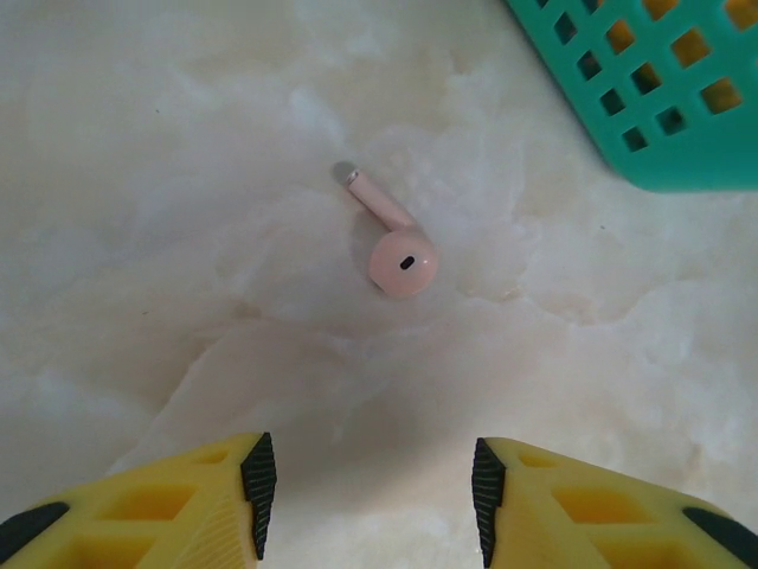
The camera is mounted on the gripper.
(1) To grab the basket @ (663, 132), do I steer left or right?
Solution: Right
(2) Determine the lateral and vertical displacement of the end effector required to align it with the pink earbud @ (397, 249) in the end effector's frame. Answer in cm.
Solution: Right by 0.5 centimetres and up by 3.0 centimetres
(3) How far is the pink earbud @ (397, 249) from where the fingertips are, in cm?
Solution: 4.9 centimetres
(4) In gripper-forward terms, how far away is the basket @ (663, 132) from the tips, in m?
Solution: 0.041 metres
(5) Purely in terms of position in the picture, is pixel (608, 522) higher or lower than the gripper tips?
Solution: Lower
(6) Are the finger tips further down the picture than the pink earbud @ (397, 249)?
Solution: Yes
